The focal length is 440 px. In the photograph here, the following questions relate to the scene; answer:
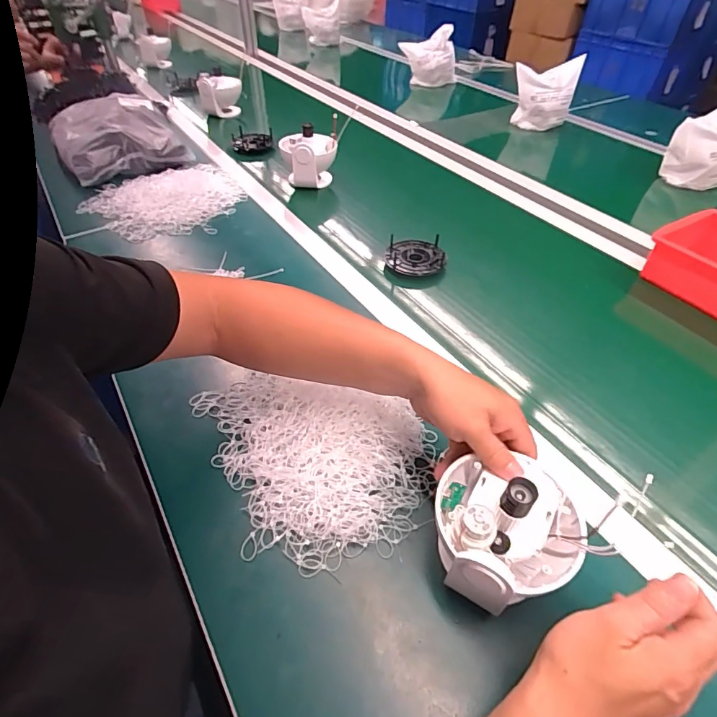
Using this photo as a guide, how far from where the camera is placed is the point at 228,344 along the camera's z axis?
0.436m

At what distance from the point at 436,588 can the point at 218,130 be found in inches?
49.09

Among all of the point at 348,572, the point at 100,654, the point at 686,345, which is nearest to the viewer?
the point at 100,654

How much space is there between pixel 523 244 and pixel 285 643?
2.431 ft

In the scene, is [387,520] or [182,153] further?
[182,153]

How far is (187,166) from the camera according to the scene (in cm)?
94.3

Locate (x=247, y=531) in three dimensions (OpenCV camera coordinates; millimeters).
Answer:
(-107, 166, 422)

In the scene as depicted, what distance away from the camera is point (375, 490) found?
1.442 feet

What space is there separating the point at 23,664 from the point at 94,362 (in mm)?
207

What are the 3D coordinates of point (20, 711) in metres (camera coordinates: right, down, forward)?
(-0.149, 0.156, 0.195)

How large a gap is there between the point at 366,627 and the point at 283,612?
0.235 ft

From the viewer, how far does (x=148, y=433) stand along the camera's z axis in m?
0.506

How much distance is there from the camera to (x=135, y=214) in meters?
0.814

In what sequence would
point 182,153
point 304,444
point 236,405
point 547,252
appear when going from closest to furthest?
1. point 304,444
2. point 236,405
3. point 547,252
4. point 182,153

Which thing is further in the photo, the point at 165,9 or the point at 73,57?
the point at 165,9

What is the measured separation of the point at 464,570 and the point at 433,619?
0.077m

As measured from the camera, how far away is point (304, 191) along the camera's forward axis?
3.054 feet

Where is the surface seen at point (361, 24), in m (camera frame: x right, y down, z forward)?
(0.016, -1.674, 2.210)

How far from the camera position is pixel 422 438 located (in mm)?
487

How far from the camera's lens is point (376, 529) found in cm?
41.8

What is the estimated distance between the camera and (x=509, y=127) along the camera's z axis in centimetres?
120.9

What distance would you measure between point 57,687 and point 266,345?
0.911 ft

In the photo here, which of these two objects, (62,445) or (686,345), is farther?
(686,345)
